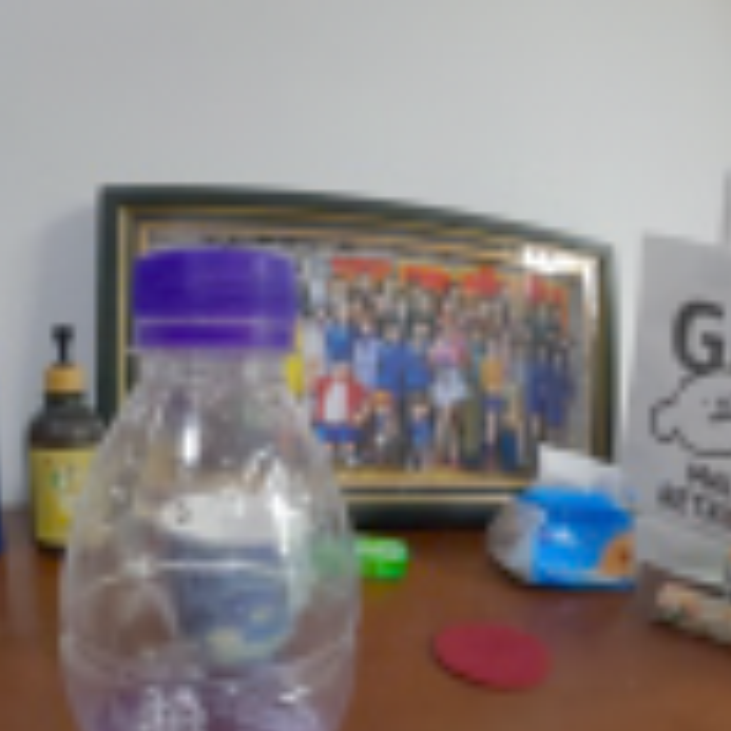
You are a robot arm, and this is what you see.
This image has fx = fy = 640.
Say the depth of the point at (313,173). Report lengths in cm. Approximately 71.9 cm.
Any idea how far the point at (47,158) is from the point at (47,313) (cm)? It's about 17.7 cm.
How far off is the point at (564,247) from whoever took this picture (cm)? I'd estimate 76.0 cm.
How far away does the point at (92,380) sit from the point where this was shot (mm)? 646 mm.
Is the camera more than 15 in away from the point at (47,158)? yes
